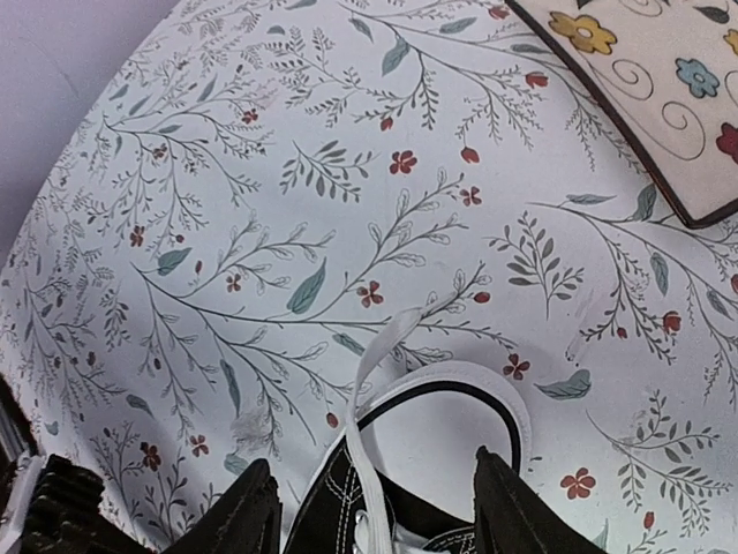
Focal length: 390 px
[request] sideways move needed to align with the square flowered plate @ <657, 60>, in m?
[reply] 0.190 meters to the right, approximately.
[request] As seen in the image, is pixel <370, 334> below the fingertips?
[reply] No.
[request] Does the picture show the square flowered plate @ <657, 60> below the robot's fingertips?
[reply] No.
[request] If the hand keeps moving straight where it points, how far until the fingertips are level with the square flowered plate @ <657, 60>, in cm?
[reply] 16.6 centimeters ahead.
